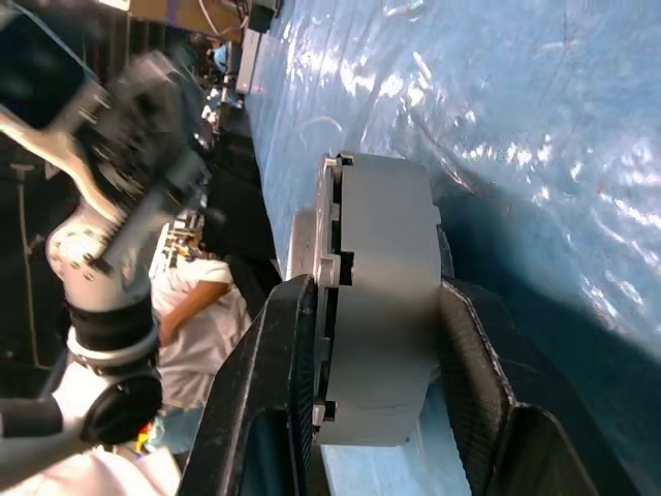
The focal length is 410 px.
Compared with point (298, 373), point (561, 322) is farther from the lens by 2.3 cm.
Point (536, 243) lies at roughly 9.9 cm from the camera.
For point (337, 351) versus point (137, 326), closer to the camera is point (337, 351).
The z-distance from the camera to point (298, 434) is 6.3 cm.
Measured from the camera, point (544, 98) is 10.1 cm away.
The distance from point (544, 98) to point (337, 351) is 8.0 cm.
